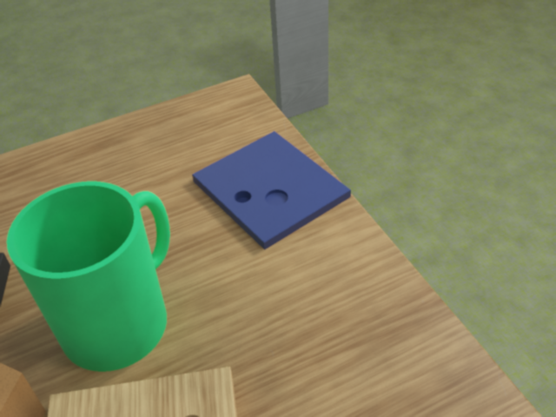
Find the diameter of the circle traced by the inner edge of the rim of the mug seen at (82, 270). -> roughly 73 mm
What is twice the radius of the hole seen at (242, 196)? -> roughly 15 mm
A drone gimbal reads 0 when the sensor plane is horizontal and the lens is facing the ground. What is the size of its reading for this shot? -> roughly 45°
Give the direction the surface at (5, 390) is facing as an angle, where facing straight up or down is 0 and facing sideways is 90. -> roughly 20°
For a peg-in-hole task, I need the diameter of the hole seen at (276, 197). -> roughly 19 mm
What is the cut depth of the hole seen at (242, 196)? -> roughly 8 mm
